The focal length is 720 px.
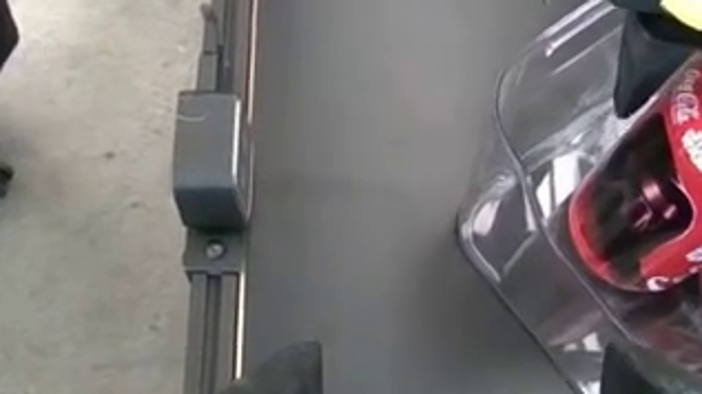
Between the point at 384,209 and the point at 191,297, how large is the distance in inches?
3.93

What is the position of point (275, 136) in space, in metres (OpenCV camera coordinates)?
(-0.037, -0.029, 0.362)

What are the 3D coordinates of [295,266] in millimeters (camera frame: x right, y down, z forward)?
(-25, 33, 337)

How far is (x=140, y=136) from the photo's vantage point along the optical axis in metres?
1.269

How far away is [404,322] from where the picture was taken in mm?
331

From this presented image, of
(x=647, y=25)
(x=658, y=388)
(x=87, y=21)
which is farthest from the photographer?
(x=87, y=21)

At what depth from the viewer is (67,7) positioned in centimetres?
137.1

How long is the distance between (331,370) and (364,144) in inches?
4.49

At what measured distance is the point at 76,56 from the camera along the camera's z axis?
132.9 centimetres

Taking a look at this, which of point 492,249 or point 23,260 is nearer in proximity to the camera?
point 492,249

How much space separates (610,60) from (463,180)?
0.099 m

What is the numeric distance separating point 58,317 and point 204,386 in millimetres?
912

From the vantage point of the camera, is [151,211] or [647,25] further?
[151,211]

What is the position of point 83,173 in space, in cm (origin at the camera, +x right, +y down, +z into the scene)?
(-44.5, -3.7, 123.2)

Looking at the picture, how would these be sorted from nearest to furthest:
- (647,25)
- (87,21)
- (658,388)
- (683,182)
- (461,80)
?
(658,388) → (647,25) → (683,182) → (461,80) → (87,21)

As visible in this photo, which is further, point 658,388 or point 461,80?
point 461,80

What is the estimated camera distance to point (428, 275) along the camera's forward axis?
34.1 cm

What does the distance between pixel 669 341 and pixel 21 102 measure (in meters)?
1.220

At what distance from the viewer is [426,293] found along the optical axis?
13.26 inches

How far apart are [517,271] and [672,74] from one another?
0.119 m

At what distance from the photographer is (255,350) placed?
1.050 feet

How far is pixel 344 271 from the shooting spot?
33.8 cm

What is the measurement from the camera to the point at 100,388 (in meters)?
1.084
